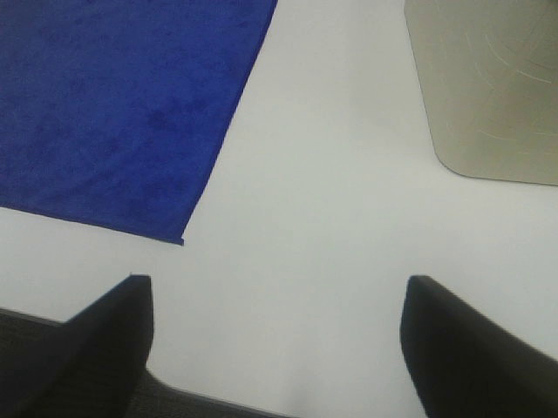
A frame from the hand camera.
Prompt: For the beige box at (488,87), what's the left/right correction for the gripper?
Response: 15.7 centimetres right

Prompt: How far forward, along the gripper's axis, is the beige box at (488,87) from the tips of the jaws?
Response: approx. 22.3 centimetres

